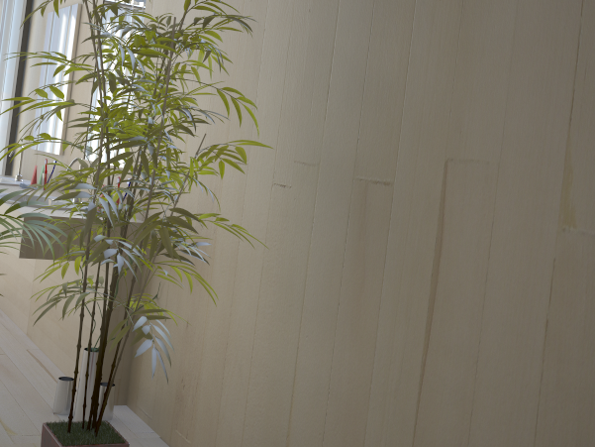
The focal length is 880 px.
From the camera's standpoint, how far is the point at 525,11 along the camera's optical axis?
193 centimetres

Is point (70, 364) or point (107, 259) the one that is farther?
point (70, 364)

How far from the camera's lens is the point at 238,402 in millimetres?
2935

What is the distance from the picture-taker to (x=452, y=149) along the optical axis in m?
2.11

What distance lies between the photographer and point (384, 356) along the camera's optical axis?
2.29 metres

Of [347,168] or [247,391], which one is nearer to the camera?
[347,168]

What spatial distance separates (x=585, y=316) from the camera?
1.77 meters

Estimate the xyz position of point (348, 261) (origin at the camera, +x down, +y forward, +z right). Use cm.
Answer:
(10, 245, 14)

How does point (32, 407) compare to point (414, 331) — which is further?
point (32, 407)

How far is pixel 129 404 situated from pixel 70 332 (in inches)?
21.1

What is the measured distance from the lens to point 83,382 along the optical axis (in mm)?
3415

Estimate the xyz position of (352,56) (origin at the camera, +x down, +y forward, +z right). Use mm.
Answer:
(-475, 2487, 159)

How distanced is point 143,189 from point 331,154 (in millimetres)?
554

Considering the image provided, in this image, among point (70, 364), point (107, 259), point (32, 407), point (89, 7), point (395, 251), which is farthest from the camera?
point (89, 7)

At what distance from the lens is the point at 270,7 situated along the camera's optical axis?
292 cm

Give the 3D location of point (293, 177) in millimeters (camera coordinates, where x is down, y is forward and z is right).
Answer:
(-142, 2725, -13)

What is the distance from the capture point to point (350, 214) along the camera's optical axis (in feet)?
8.05

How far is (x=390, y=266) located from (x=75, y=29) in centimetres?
317

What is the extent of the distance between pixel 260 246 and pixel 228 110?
636 millimetres

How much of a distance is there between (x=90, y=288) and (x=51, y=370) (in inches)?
72.7

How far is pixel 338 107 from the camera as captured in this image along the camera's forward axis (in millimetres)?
2537

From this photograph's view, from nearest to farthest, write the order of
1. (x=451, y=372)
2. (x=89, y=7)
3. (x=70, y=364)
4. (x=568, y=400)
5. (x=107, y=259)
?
(x=568, y=400) → (x=451, y=372) → (x=107, y=259) → (x=70, y=364) → (x=89, y=7)

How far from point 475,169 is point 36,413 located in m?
2.23
